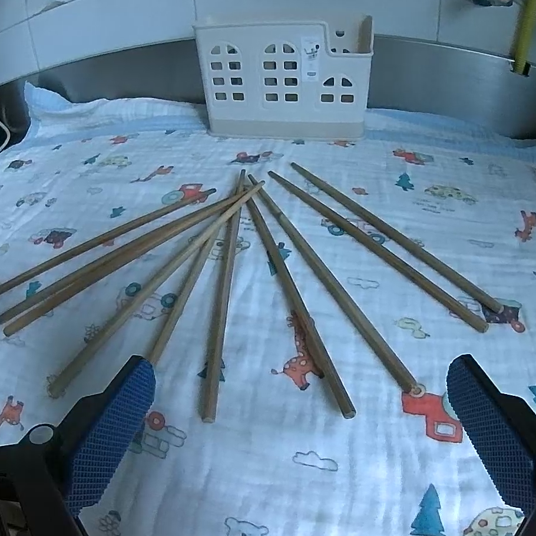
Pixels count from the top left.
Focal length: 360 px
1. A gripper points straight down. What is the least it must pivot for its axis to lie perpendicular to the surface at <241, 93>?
Around 88 degrees
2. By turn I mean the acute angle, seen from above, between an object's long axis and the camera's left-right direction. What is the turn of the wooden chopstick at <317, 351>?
Around 74 degrees
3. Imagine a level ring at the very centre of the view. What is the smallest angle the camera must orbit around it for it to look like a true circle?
Around 44 degrees
